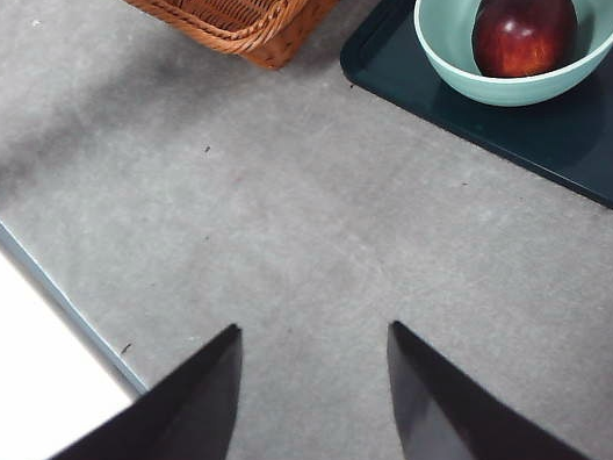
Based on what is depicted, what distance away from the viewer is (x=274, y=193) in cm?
37.2

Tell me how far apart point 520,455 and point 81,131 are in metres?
0.47

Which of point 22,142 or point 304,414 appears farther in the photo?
point 22,142

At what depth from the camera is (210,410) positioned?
0.318 ft

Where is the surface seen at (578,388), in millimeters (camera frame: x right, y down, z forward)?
(138, 80, 267)

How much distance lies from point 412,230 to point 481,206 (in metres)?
0.04

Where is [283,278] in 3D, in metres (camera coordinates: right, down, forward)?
(-0.015, 0.031, 0.342)

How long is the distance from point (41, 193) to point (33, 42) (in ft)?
0.65

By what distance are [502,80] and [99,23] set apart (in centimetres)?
41.0

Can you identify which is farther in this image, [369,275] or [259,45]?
[259,45]

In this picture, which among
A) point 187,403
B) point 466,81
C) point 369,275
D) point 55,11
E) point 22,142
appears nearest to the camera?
point 187,403

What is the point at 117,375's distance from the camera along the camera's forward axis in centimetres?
35.5

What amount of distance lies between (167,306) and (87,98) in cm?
23.3

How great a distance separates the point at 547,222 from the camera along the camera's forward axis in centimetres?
30.5

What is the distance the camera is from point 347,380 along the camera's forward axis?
30.4 centimetres

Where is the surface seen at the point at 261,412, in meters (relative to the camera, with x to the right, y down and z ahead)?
(-0.026, 0.108, 0.313)

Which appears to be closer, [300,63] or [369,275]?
[369,275]

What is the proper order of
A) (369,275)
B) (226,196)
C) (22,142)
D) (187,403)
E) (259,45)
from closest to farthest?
(187,403), (369,275), (259,45), (226,196), (22,142)

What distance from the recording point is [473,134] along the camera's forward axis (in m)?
0.34

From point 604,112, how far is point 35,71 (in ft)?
1.64

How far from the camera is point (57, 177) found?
449 millimetres

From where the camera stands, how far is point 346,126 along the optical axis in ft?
1.24

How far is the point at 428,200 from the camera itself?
333mm
